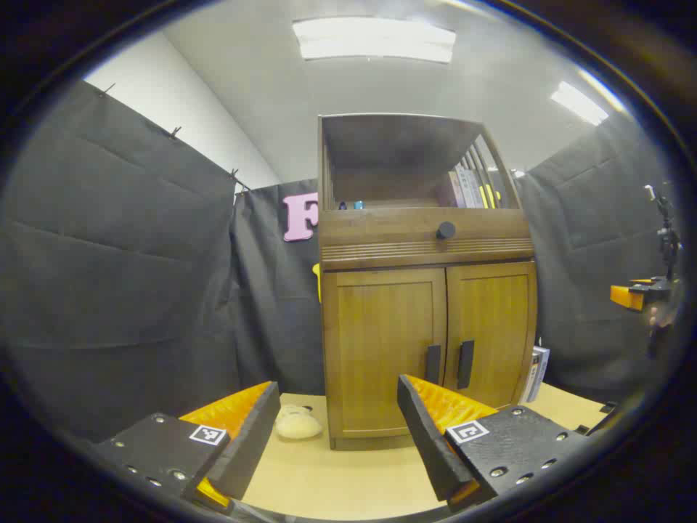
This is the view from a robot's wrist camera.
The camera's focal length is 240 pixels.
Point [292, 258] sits 146 cm from the camera.
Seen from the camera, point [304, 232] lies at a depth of 153 cm.
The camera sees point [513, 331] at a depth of 53 cm.
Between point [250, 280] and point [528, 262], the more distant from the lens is point [250, 280].
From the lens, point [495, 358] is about 52 cm away.
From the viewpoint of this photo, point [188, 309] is 98 cm away.
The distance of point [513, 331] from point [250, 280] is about 143 cm.
